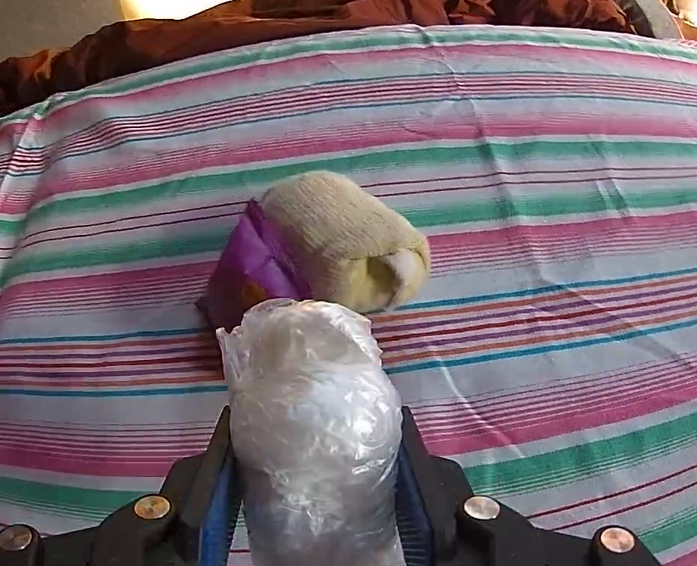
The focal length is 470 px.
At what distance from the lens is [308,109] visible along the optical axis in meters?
0.30

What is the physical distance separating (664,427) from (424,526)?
6.74 inches

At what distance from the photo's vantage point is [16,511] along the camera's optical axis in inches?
6.44

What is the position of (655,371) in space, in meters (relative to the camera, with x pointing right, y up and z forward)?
(0.152, -0.042, 0.190)

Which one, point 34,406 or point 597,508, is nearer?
point 597,508

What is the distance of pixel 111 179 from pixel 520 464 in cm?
29.1

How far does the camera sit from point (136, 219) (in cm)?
25.7

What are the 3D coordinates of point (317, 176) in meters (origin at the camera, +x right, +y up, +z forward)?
(-0.014, 0.050, 0.214)

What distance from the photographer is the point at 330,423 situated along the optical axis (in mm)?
89

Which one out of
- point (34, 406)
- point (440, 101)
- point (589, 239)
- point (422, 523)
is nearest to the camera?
point (422, 523)

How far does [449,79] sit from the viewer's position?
0.31 metres

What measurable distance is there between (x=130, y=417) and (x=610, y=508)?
0.717 feet

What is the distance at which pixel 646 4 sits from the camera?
42.6 centimetres

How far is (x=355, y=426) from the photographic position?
0.09m

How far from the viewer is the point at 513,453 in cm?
17.8

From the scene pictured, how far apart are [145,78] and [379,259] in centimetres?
29.0

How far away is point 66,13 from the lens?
0.69 metres

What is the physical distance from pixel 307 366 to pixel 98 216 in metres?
0.23

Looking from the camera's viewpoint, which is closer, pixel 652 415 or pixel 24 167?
pixel 652 415

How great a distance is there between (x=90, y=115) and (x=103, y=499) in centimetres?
29.1

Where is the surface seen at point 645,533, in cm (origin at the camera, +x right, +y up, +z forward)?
(13.1, -10.6, 14.9)

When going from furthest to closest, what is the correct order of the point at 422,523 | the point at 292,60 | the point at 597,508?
the point at 292,60 > the point at 597,508 > the point at 422,523

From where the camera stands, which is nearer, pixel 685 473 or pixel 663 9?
pixel 685 473
